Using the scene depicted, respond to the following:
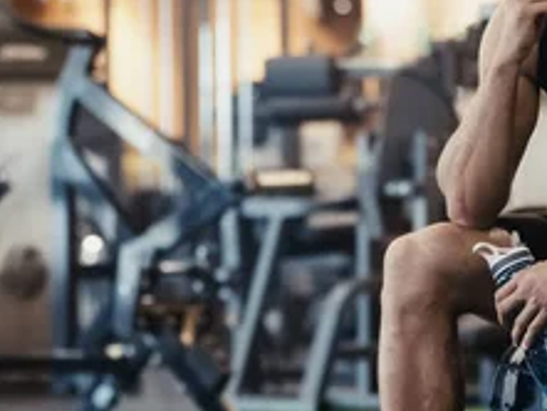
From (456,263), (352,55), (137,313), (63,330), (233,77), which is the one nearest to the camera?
(456,263)

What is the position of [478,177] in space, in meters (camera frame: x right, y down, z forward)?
(0.25, -0.03, 3.07)

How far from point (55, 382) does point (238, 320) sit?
92 centimetres

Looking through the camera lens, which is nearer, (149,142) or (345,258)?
(149,142)

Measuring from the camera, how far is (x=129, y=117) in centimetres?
765

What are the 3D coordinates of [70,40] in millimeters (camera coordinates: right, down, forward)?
(-593, -481, 7446)

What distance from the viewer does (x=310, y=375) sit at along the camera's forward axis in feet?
26.6

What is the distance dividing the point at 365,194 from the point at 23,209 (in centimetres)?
164

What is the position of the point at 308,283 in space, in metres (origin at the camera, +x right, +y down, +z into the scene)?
(0.15, 0.34, 11.14)

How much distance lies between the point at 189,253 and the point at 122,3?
7771 millimetres

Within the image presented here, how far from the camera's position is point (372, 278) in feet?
25.9

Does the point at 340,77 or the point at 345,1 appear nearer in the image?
the point at 340,77

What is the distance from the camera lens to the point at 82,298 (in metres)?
11.0

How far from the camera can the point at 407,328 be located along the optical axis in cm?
303

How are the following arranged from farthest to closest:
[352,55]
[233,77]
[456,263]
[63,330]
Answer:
[233,77]
[352,55]
[63,330]
[456,263]

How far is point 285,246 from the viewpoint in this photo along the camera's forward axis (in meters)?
8.94

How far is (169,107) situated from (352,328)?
95.2 inches

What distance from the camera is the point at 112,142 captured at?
34.4 feet

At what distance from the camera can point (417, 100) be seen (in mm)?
8290

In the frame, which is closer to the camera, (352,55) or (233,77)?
(352,55)

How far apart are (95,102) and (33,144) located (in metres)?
1.70

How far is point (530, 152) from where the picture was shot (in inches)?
349

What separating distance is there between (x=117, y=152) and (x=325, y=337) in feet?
8.88
